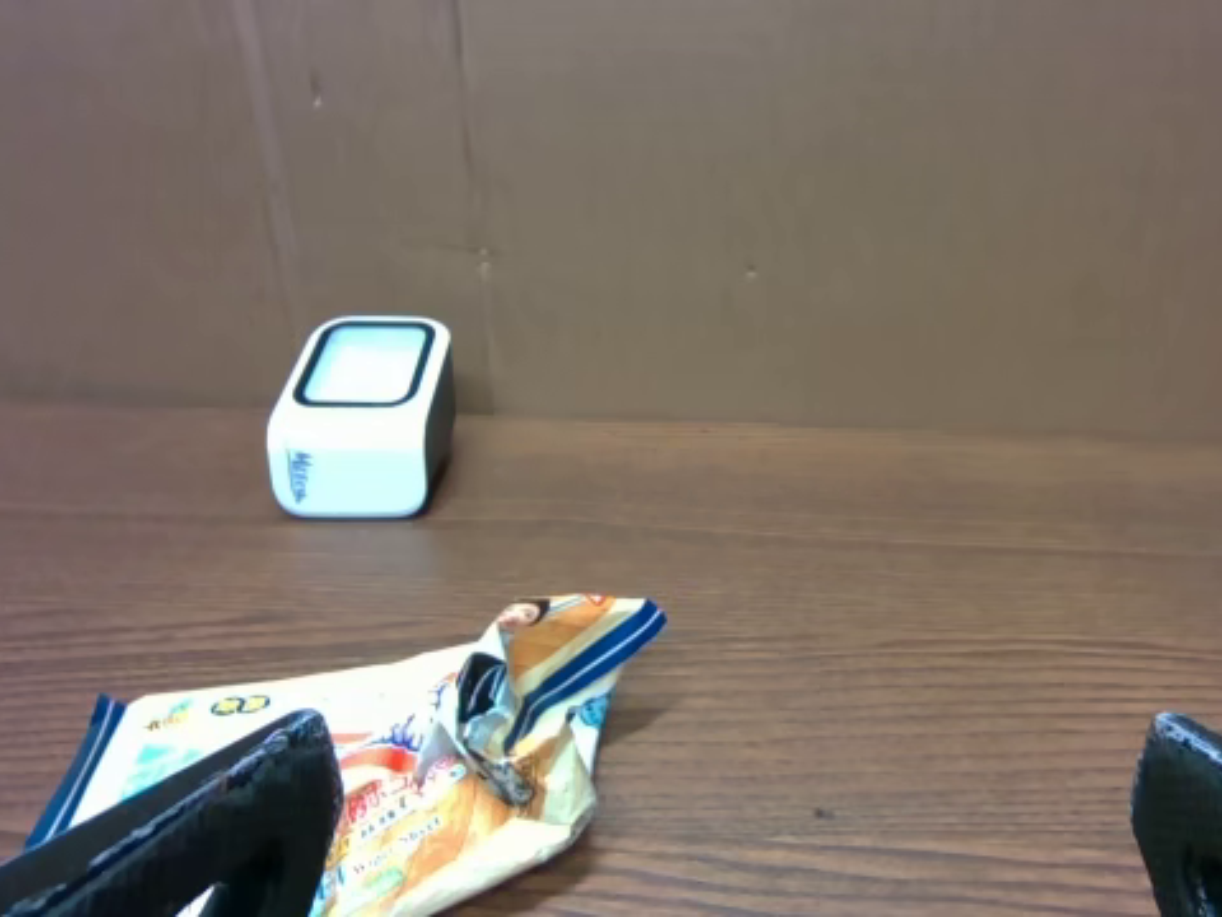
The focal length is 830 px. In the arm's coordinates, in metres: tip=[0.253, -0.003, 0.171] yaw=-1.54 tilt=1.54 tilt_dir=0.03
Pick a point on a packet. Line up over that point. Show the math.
Packet: at (464, 724)
Going straight down, the gripper lands: below the picture
Error right in the picture ≈ -0.086 m
Error up in the picture ≈ 0.135 m
Picture right, in the arm's axes = (cos(yaw), sin(yaw)) = (cos(-1.54), sin(-1.54)) = (0.031, -1.000)
Picture up, in the arm's axes = (-sin(yaw), cos(yaw)) = (1.000, 0.031)
Move = error right × picture right + error up × picture up = -0.086 × (0.031, -1.000) + 0.135 × (1.000, 0.031) = (0.132, 0.090) m
Goal = tip + move = (0.253, -0.003) + (0.132, 0.090) = (0.385, 0.087) m
Length of the move = √(0.132² + 0.090²) = 0.160 m
Lined up before the move (within 0.02 m)? 0.160 ≥ 0.02, so no
